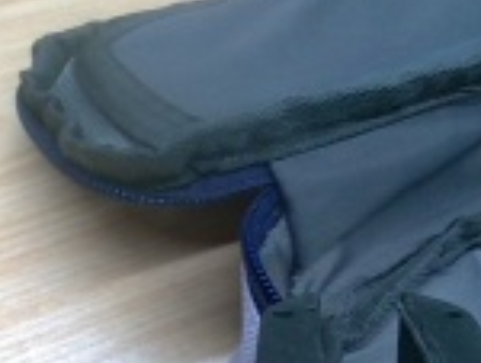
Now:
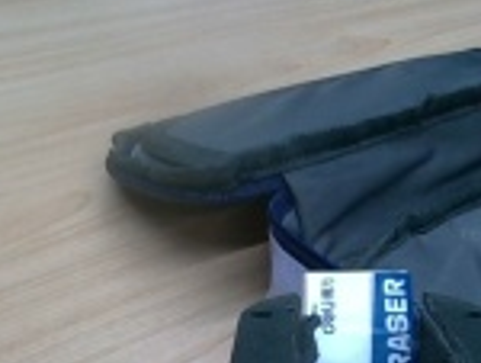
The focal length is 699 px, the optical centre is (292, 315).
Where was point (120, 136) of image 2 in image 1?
[46, 43]
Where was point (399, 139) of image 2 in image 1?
[464, 97]
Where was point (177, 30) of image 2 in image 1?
out of view
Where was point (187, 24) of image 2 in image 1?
out of view
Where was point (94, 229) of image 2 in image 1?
out of view
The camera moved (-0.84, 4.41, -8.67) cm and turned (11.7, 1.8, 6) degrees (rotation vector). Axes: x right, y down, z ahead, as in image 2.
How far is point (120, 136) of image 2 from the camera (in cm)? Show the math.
Match in image 1: (46, 43)
Lens distortion: small
Corrected for the turn = (46, 43) rotated by (-11.7, -1.8, -6) degrees = (16, 221)
Shift in x = 16 - 120 = -104 px
Pixels from centre = 16 - 292 = -276 px
Depth = (focal length * move right - pixels from centre * move ahead) / shift = (699 * (-0.84) - (-276) * (-8.67)) / (-104) = (-587.16 - 2392.92) / (-104) = -2980.08 / (-104) = 28.7 cm
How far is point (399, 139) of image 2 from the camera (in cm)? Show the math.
Match in image 1: (464, 97)
Lens distortion: small
Corrected for the turn = (464, 97) rotated by (-11.7, -1.8, -6) degrees = (419, 232)
Shift in y = 232 - 139 = 93 px
Pixels from centre = 232 - 315 = -83 px
Depth = (focal length * move down - pixels from centre * move ahead) / shift = (699 * 4.41 - (-83) * (-8.67)) / 93 = (3082.59 - 719.61) / 93 = 2362.98 / 93 = 25.4 cm
